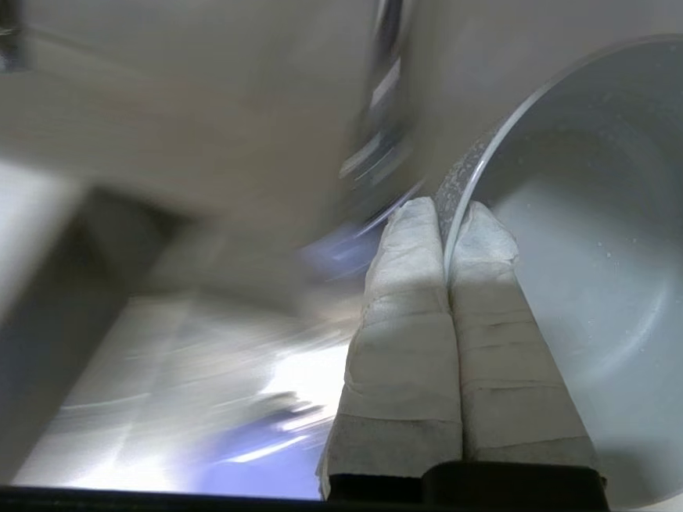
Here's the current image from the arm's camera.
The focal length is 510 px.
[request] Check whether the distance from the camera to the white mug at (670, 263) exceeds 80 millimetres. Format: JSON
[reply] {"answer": true}
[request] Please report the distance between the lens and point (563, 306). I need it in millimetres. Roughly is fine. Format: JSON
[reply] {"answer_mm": 181}
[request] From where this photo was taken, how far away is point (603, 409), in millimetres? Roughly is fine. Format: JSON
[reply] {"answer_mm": 170}
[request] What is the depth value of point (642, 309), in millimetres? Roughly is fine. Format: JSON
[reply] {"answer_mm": 183}
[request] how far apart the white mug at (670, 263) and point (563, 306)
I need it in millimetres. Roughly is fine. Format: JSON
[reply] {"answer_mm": 44}
